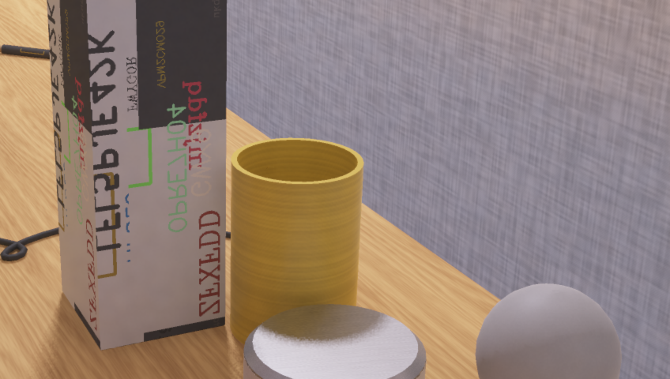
farther from camera: the mug located at <292, 228> than the pen located at <24, 51>? Yes or no?
Answer: no
Which is farther away in this picture, pixel <39, 24> or pixel <118, 58>?
Answer: The farther one is pixel <39, 24>.
Is pixel <31, 34> nearer to the point the photo was taken from than pixel <257, 314>? Yes or no?
Answer: no
Okay, pixel <421, 230> versus pixel <234, 327>: which one's closer to the camera?
Answer: Pixel <234, 327> is in front.
Estimate how far from the lens pixel <163, 20> is.
Answer: It's roughly 545 millimetres from the lens.
Taking depth into account, what's the distance between pixel <257, 314> and pixel <39, 24>?
Answer: They're about 718 millimetres apart.
